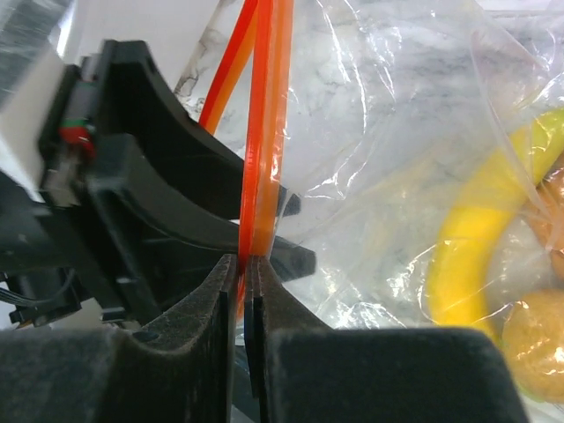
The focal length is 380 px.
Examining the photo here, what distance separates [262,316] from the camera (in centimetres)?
8.5

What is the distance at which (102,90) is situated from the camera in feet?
0.432

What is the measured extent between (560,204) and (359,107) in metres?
0.136

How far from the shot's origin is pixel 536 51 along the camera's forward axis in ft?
0.702

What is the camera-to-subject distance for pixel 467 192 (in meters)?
0.226

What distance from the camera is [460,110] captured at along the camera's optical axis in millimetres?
241

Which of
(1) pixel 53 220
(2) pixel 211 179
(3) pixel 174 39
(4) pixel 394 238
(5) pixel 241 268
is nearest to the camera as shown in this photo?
(1) pixel 53 220

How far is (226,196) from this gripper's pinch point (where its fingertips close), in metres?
0.059

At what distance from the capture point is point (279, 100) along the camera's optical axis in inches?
4.94

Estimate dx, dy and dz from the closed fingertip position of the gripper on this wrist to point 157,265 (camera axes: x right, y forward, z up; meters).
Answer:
(-0.035, 0.001, -0.002)

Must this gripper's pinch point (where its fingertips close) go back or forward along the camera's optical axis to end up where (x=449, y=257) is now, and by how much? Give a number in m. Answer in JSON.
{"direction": "forward", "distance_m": 0.078}

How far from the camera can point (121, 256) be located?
0.447 feet

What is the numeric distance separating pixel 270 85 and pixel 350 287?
0.227 meters

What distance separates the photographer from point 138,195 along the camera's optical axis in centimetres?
11.4

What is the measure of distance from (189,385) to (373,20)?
269 millimetres

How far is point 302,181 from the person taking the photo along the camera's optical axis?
0.321m

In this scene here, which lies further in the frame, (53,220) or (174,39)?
(174,39)

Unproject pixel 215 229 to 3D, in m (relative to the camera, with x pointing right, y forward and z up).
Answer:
(-0.026, 0.150, -0.007)

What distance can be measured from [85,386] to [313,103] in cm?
29.0

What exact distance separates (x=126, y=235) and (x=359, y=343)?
109 millimetres

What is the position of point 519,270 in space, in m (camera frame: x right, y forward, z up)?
(0.142, 0.235, -0.036)

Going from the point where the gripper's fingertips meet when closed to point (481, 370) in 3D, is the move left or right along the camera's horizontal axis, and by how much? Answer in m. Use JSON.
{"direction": "right", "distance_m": 0.031}

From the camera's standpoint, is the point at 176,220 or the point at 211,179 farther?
the point at 211,179

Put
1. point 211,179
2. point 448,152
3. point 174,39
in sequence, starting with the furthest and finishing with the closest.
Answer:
point 174,39, point 448,152, point 211,179

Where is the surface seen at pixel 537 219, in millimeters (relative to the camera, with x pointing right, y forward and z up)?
(140, 216, -5)

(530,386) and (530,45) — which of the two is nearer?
(530,386)

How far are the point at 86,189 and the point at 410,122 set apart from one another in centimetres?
21.1
